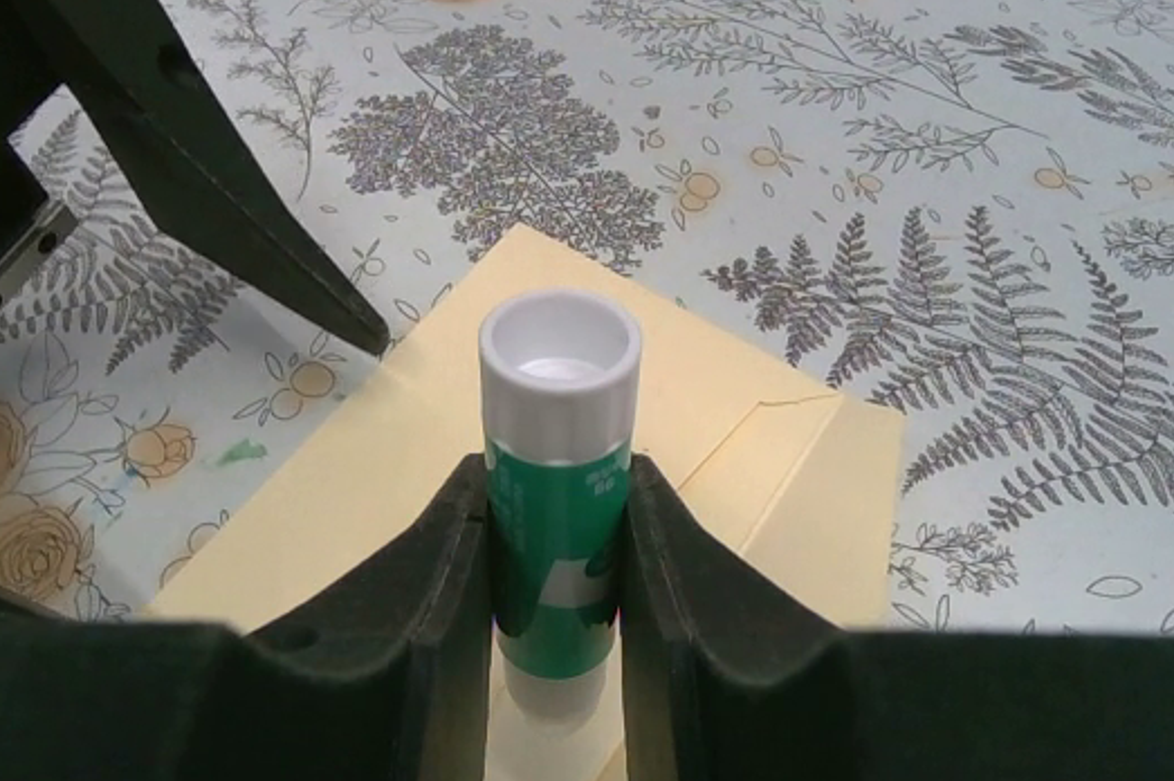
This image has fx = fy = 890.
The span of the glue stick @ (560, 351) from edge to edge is 2 cm.
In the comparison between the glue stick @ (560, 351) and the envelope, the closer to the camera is the glue stick.
